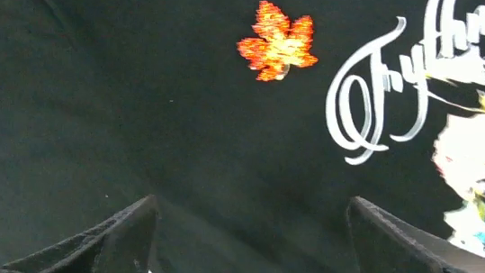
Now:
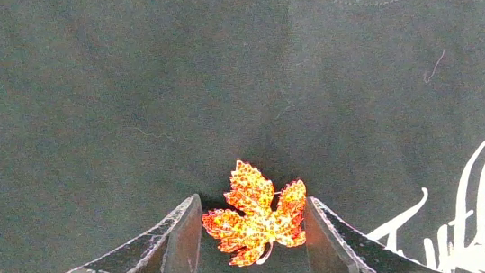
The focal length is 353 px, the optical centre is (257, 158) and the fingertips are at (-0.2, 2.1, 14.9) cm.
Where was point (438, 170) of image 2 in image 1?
[408, 3]
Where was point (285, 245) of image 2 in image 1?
[298, 65]
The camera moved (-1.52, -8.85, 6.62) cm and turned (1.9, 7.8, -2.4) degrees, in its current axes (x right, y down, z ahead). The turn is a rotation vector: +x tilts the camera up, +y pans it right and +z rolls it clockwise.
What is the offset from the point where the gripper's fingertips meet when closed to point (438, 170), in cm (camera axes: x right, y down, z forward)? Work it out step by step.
In image 1: (408, 3)
Lens distortion: small
Corrected for the turn = (408, 3) rotated by (-1.9, -7.8, 2.4) degrees = (358, 29)
Parallax in y = 29 - 170 = -141 px
Pixels from centre = 29 - 158 = -129 px
Depth = (focal length * move down - pixels from centre * move ahead) / parallax = (353 * (-8.85) - (-129) * 6.62) / (-141) = (-3124.05 - (-853.98)) / (-141) = -2270.07 / (-141) = 16.1 cm
Right of the camera = (x - centre x) * depth / focal length = (438 - 257) * 16.1 / 353 = 8.3 cm
Down from the camera = (y - centre y) * depth / focal length = (170 - 158) * 16.1 / 353 = 0.5 cm
From the fingertips = (right, down, depth) - fingertips = (8.3, 0.5, 16.1) - (-0.2, 2.1, 14.9) = (8.5, -1.6, 1.2) cm
Between the fingers? no
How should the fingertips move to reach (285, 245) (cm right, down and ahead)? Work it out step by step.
In image 1: (298, 65)
Lens distortion: small
Corrected for the turn = (298, 65) rotated by (-1.9, -7.8, 2.4) degrees = (253, 79)
Parallax in y = 79 - 245 = -166 px
Pixels from centre = 79 - 158 = -79 px
Depth = (focal length * move down - pixels from centre * move ahead) / parallax = (353 * (-8.85) - (-79) * 6.62) / (-166) = (-3124.05 - (-522.98)) / (-166) = -2601.07 / (-166) = 15.7 cm
Right of the camera = (x - centre x) * depth / focal length = (285 - 257) * 15.7 / 353 = 1.2 cm
Down from the camera = (y - centre y) * depth / focal length = (245 - 158) * 15.7 / 353 = 3.9 cm
From the fingertips = (right, down, depth) - fingertips = (1.2, 3.9, 15.7) - (-0.2, 2.1, 14.9) = (1.4, 1.8, 0.8) cm
Between the fingers? maybe
